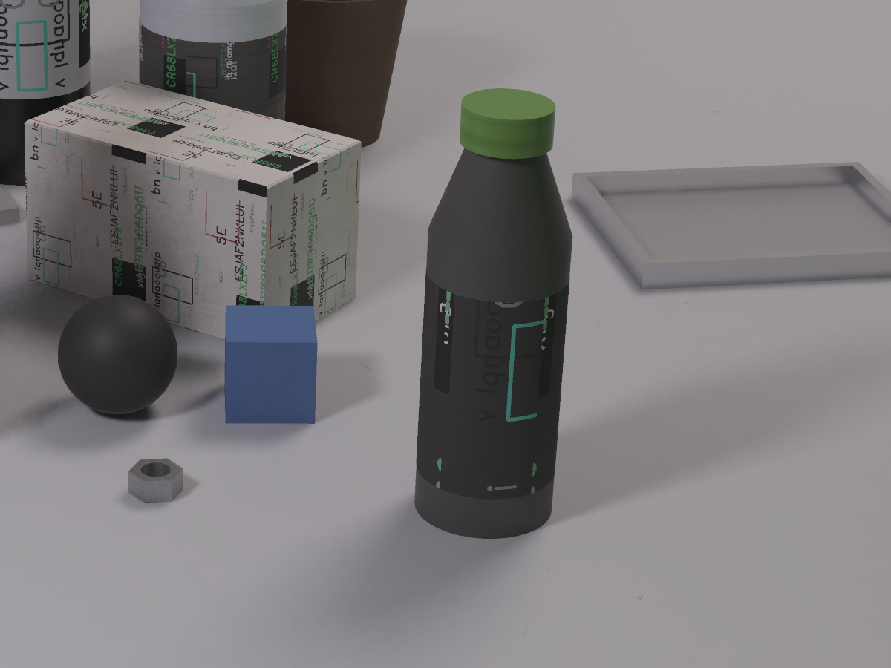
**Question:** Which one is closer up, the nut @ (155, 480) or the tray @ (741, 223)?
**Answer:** The nut

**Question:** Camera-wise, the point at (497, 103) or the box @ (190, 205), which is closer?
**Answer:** The point at (497, 103)

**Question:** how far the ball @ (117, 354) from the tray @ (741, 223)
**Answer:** ~33.2 centimeters

